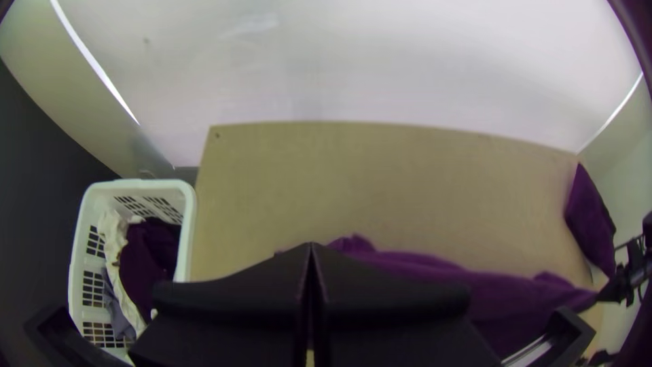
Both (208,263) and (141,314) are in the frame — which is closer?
(208,263)

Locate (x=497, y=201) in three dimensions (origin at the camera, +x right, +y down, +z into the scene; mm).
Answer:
(372, 27, 354)

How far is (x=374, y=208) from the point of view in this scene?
0.365 meters

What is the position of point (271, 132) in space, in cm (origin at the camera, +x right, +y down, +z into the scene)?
(-7.3, -10.7, 43.6)

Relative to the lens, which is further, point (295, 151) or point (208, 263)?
point (295, 151)

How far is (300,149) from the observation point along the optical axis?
1.368ft

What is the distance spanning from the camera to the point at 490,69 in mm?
370

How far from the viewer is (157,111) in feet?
1.882

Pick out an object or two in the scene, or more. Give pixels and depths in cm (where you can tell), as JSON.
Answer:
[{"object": "white basket", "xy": [191, 232], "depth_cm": 35.9}, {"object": "shirt", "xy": [434, 272]}]

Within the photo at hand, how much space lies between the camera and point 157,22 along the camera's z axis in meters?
0.307

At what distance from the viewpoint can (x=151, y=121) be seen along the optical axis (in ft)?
2.030

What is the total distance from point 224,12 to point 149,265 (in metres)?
0.560

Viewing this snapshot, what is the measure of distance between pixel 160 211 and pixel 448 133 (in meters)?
0.691

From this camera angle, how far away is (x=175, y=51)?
38.9 centimetres

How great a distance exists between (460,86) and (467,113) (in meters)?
0.109

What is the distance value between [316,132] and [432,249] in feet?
0.953

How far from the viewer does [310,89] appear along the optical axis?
511 millimetres

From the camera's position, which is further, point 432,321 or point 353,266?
point 353,266
